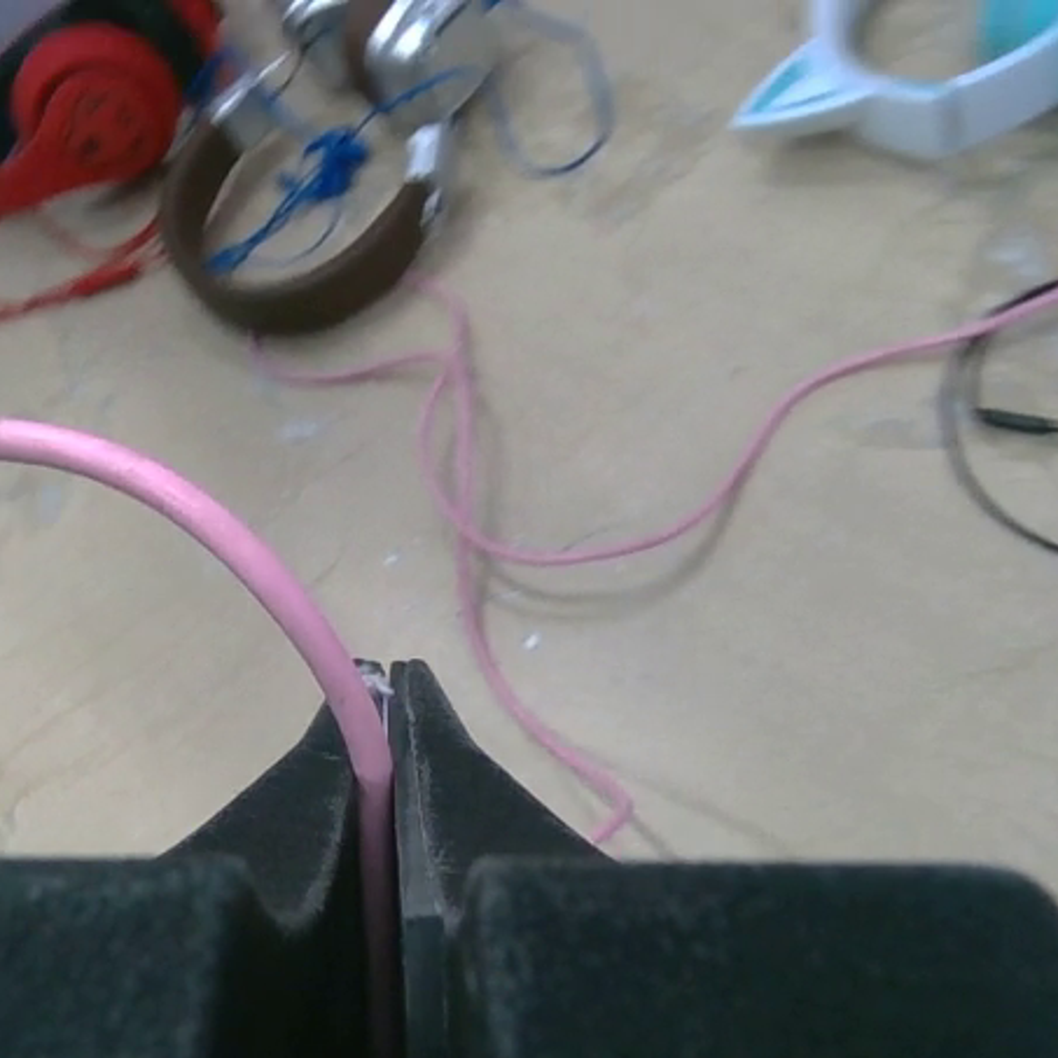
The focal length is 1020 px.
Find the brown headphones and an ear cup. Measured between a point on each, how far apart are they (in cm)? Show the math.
Brown headphones: at (409, 47), depth ≈ 46.3 cm
Ear cup: at (99, 103), depth ≈ 52.4 cm
Gap in the image plane ≈ 16.1 cm
Depth gap = 52.4 - 46.3 = 6.1 cm
Straight-line distance = √(gap in the image plane² + depth gap²) = √(16.1² + 6.1²) = 17.2 cm
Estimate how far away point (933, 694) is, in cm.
32.7
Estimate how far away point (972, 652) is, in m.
0.328
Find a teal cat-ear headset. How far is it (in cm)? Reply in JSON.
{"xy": [1035, 71], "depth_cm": 36.1}
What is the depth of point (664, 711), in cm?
35.5
